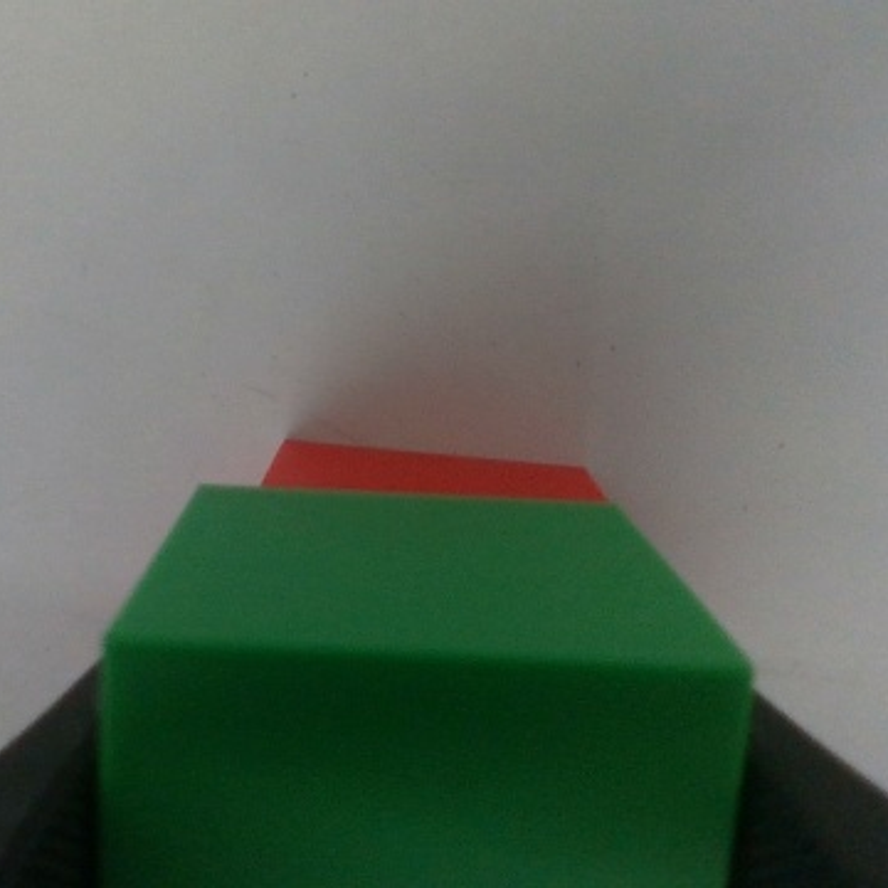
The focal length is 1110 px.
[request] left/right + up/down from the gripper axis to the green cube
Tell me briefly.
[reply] 0.1 cm to the right and 2.6 cm up.
